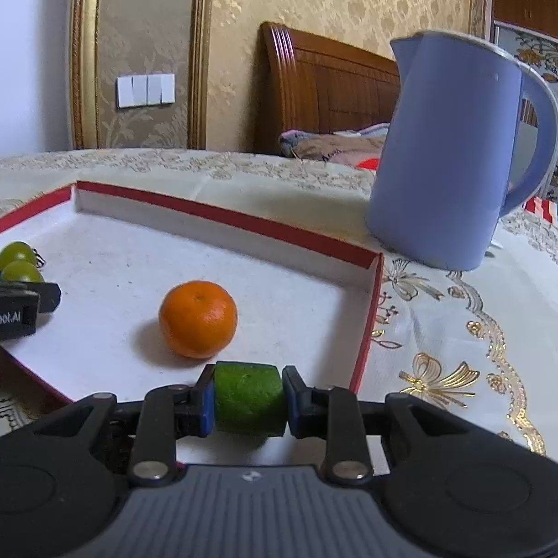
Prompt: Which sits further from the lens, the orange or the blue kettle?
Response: In this photo, of the blue kettle and the orange, the more distant one is the blue kettle.

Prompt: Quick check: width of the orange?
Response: Width-wise, the orange comes in at 4.2 centimetres.

